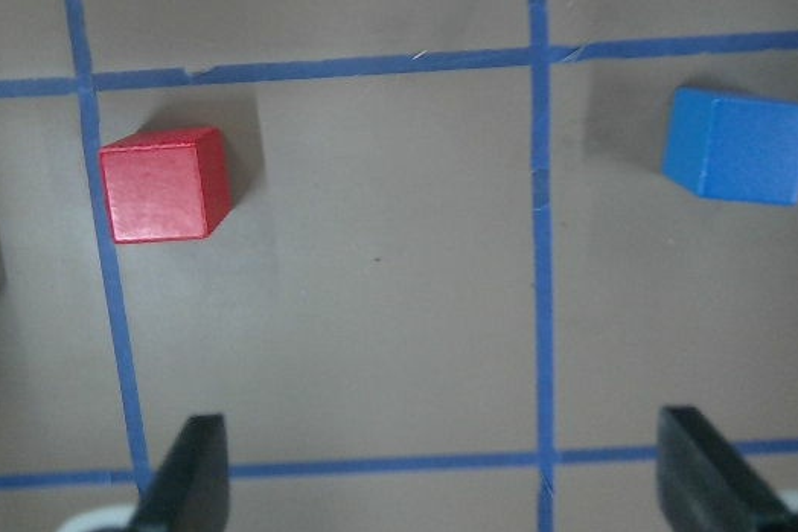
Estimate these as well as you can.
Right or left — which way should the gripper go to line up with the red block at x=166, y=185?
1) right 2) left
2) left

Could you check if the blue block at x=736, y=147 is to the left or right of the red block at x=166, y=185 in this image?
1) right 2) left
1) right

